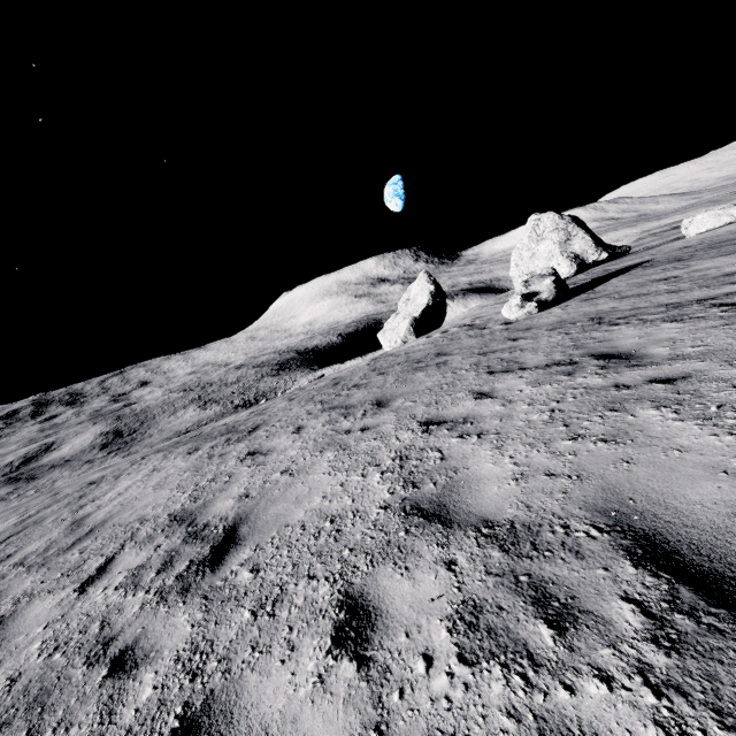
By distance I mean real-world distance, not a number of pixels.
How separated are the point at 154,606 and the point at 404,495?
2.61 metres

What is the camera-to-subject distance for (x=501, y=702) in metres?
1.68

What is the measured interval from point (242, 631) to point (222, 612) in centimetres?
41

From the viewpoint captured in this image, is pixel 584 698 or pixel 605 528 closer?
pixel 584 698

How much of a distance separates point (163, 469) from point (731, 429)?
1060 centimetres

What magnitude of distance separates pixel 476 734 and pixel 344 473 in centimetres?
337

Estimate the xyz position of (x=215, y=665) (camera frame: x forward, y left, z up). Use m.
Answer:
(2.53, 1.05, -2.04)

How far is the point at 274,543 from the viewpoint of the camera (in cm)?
382

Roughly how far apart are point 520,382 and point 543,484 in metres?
2.95

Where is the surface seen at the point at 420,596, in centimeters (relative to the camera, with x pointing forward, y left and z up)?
(244, -35, -152)

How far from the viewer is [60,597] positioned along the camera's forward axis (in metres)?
4.44

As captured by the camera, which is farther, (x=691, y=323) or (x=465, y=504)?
(x=691, y=323)

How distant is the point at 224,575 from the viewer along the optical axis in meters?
3.58

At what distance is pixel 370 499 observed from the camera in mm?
3941

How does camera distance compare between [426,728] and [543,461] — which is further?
[543,461]

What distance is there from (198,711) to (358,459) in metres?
3.16

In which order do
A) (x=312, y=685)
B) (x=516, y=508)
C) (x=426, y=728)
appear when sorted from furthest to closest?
(x=516, y=508) > (x=312, y=685) > (x=426, y=728)

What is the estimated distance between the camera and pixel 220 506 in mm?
5422

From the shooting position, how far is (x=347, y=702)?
1943 mm

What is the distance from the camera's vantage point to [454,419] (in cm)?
525

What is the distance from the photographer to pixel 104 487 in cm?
1049

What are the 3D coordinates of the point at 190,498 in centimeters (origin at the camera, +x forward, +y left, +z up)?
(632, 305, -224)

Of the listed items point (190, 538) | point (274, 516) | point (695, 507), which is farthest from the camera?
point (190, 538)
